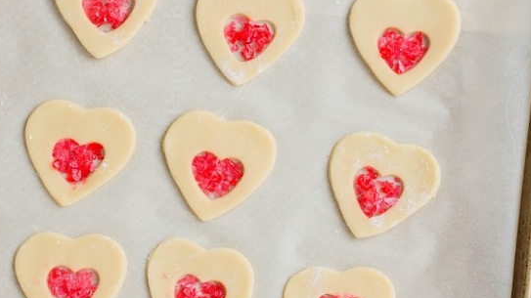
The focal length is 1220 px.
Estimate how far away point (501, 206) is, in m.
0.725
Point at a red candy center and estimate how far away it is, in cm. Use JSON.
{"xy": [216, 174], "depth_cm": 73.7}
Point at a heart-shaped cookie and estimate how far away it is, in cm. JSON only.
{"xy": [69, 277], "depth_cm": 73.1}
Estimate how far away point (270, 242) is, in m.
0.733
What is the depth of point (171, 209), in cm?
73.6
